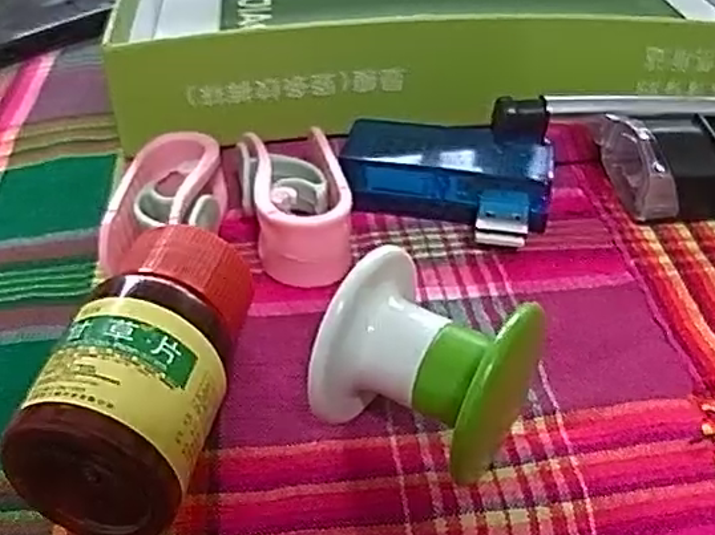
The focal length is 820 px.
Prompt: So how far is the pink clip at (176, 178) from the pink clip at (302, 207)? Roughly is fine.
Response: approx. 4 cm

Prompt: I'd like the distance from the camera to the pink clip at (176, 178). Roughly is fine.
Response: approx. 20 cm

